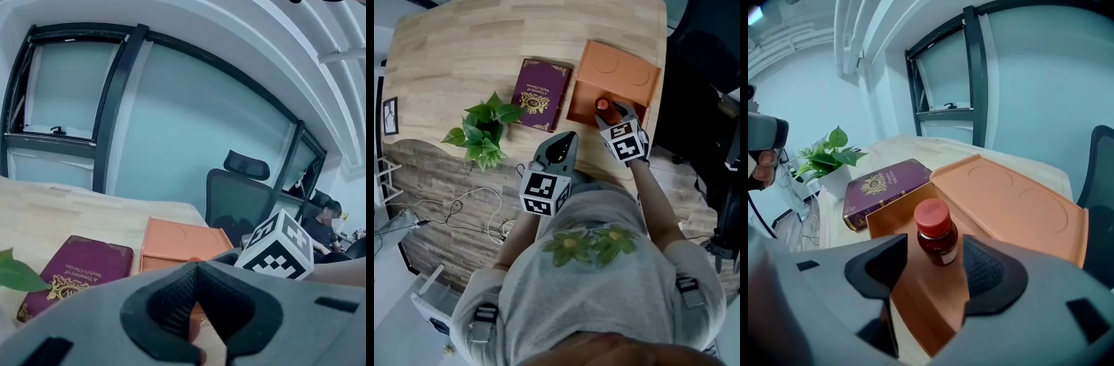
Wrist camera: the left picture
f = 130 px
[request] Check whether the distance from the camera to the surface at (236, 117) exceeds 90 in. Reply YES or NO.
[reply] NO.
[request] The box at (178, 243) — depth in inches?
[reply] 12.6
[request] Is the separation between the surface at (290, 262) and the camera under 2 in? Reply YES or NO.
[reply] NO.
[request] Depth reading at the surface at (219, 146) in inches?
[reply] 42.2
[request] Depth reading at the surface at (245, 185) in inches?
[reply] 32.7
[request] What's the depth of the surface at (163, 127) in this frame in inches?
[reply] 36.7
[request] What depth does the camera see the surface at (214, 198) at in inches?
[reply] 31.8
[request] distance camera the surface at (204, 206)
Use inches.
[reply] 48.0
